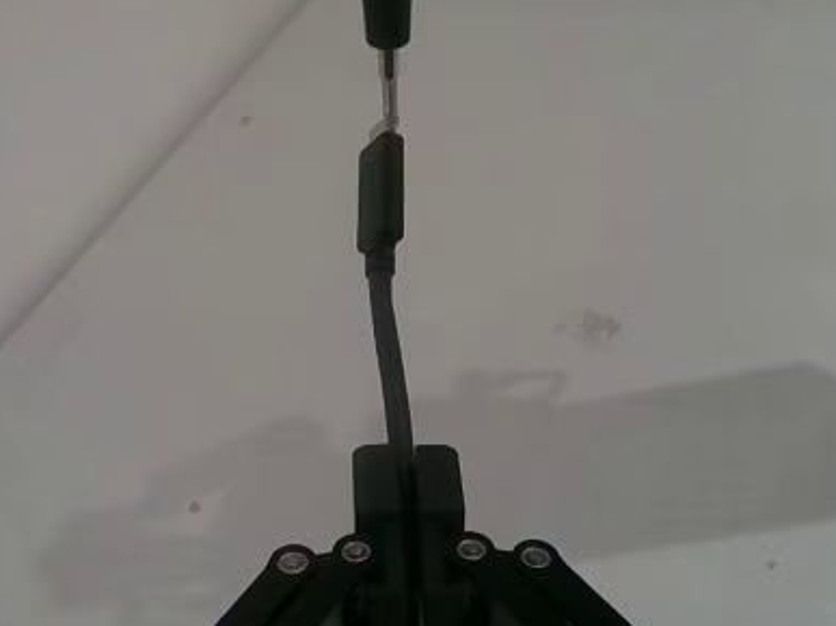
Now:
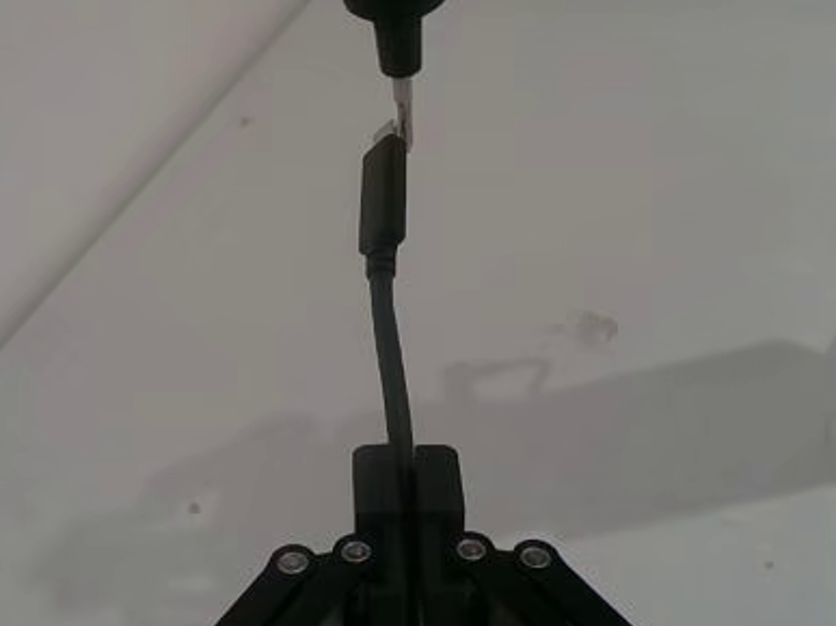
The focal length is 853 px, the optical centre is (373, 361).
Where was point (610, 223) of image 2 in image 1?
[610, 224]
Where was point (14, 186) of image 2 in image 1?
[13, 186]
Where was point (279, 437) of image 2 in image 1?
[279, 437]
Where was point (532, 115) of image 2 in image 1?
[532, 117]
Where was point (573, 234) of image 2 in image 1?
[573, 235]
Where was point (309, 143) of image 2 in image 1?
[309, 144]
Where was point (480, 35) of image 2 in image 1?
[480, 37]
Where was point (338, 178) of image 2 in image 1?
[338, 179]
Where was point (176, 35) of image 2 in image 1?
[175, 36]
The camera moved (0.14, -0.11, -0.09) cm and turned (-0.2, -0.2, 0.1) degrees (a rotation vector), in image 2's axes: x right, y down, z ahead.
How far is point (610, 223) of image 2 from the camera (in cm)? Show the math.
Match in image 1: (610, 224)
Lens distortion: small
With the camera's turn undone = (610, 224) rotated by (0.2, 0.2, -0.1) degrees = (613, 220)
Shift in x = 613 - 610 = 3 px, too small to triangulate
Depth ≈ 42.1 cm
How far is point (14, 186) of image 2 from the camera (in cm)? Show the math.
Match in image 1: (13, 186)
Lens distortion: small
With the camera's turn undone = (13, 186) rotated by (0.2, 0.2, -0.1) degrees = (16, 184)
Shift in x = 16 - 14 = 2 px, too small to triangulate
Depth ≈ 44.1 cm
